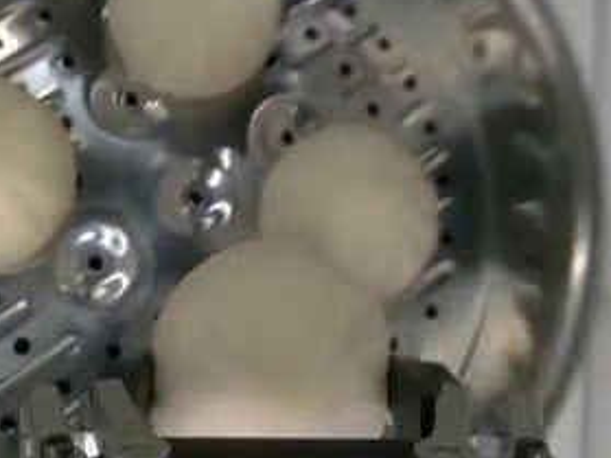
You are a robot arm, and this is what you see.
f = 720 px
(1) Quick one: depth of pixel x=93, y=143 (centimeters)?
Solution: roughly 31.0 centimeters
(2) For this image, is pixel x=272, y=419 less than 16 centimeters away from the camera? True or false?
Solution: false
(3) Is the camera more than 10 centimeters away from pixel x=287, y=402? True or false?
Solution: true
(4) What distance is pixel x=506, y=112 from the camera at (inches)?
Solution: roughly 12.0 inches
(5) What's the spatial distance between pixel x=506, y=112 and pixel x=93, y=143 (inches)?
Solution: roughly 7.0 inches
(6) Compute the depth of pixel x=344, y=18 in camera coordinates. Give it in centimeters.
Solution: roughly 33.7 centimeters
